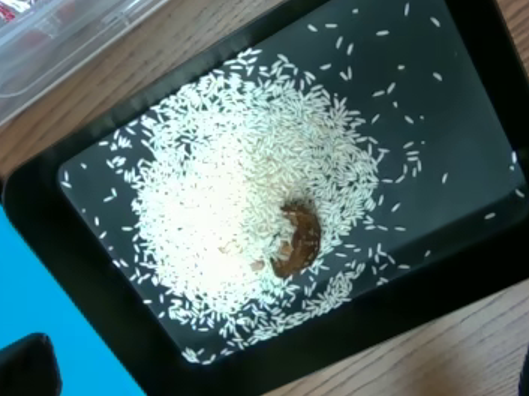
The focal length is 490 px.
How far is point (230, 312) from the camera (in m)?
0.32
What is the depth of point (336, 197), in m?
0.29
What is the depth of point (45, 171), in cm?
28.7
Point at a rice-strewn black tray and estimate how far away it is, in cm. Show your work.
Pixel: (489, 218)
Edges: (97, 331), (522, 70)
Size in pixels = √((522 - 97)² + (331 - 70)²) = 499 px
Physical size ≈ 27.3 cm
Distance from the camera = focal length × physical size / size in pixels = 490 × 27.3 / 499 = 26.8 cm
